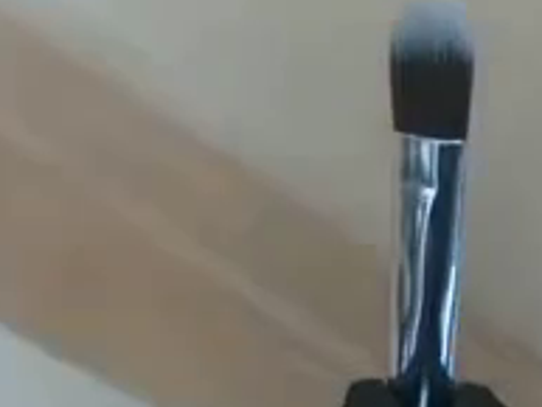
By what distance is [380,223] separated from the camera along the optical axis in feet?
0.407

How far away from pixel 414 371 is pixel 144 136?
0.159 ft

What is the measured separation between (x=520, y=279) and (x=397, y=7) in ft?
0.132

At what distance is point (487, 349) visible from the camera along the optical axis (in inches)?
4.93

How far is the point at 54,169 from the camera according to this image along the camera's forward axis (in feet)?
0.422

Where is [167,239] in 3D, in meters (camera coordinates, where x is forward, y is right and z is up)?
(0.128, -0.014, -0.005)

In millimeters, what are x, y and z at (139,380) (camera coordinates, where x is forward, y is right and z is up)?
(132, -19, -26)

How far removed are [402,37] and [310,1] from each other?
0.043ft

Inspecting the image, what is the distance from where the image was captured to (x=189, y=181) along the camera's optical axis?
12.7 centimetres

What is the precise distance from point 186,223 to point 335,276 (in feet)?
0.072

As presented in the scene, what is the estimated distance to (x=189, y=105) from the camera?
12.5cm

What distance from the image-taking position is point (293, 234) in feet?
0.413

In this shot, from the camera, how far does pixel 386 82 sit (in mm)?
121

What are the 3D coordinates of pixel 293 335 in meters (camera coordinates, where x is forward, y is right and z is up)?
(0.128, 0.003, -0.019)

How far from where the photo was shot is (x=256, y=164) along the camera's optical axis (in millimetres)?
125

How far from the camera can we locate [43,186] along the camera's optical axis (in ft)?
0.424

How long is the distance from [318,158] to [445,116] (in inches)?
0.73

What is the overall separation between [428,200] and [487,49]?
0.023 metres
